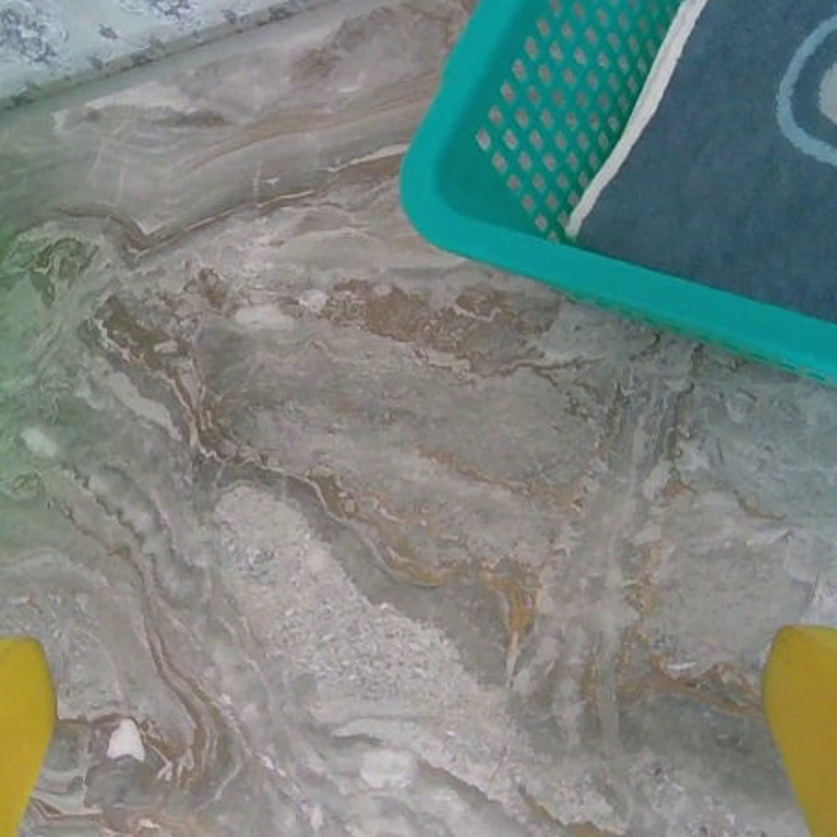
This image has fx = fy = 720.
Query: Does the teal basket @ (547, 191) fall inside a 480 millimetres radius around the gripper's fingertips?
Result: yes
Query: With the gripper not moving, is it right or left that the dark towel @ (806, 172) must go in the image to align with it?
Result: left
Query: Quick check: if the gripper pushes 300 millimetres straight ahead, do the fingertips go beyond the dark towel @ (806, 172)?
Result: yes
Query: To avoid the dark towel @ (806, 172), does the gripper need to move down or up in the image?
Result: down
